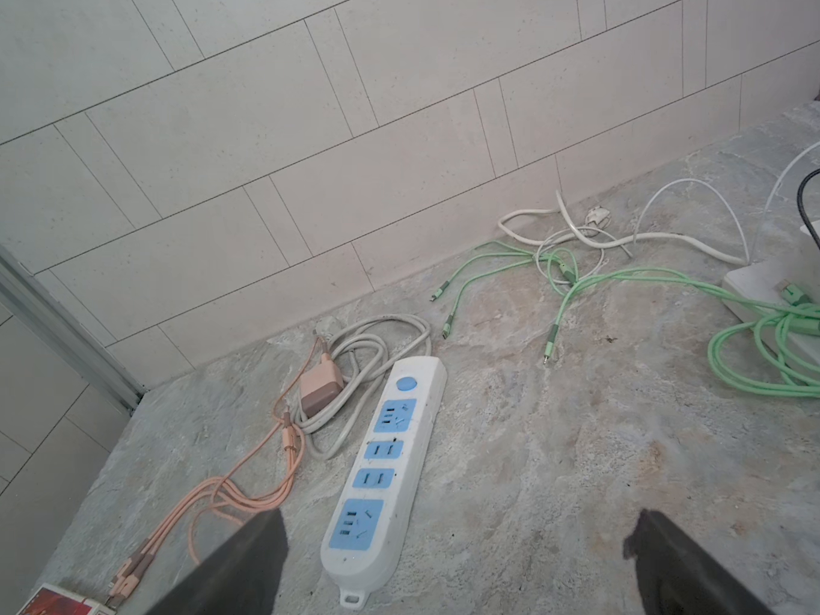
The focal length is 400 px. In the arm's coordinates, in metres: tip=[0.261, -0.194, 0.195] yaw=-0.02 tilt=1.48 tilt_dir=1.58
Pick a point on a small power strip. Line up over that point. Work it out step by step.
Small power strip: pixel (362, 542)
Spot straight below the gripper: below the picture
Offset right in the picture ≈ -0.119 m
Offset up in the picture ≈ 0.093 m
Picture right, in the arm's axes = (cos(yaw), sin(yaw)) = (cos(-0.02), sin(-0.02)) = (1.000, -0.020)
Picture up, in the arm's axes = (-sin(yaw), cos(yaw)) = (0.020, 1.000)
Move = offset right × picture right + offset up × picture up = -0.119 × (1.000, -0.020) + 0.093 × (0.020, 1.000) = (-0.117, 0.095) m
New position = tip + move = (0.261, -0.194) + (-0.117, 0.095) = (0.144, -0.099) m
Length of the move = √((-0.117)² + 0.095²) = 0.151 m
Lined up already (within 0.02 m)? 0.151 ≥ 0.02, so no
